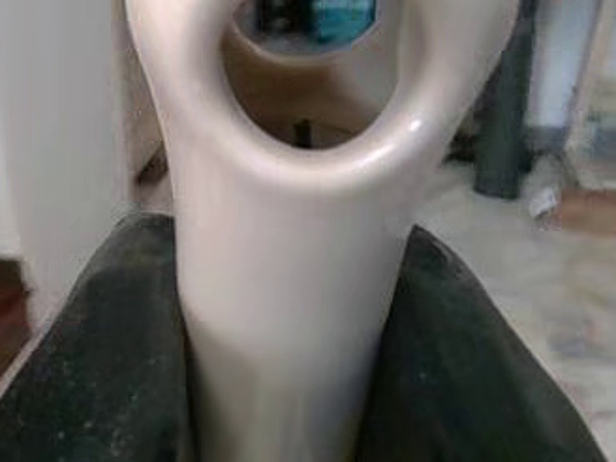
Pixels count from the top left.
The spot at x=164, y=322 has a depth from the camera of 67 mm.
The vector from the spot at x=164, y=322 to the spot at x=387, y=278 has a length of 21 mm.
Straight-line distance, the spot at x=342, y=397 to the spot at x=261, y=316: 16 mm.
From the viewpoint of this photo, the spot at x=295, y=111 is 68 mm away.
The straight-line distance between the spot at x=506, y=23 and the spot at x=295, y=111 is 19 mm.
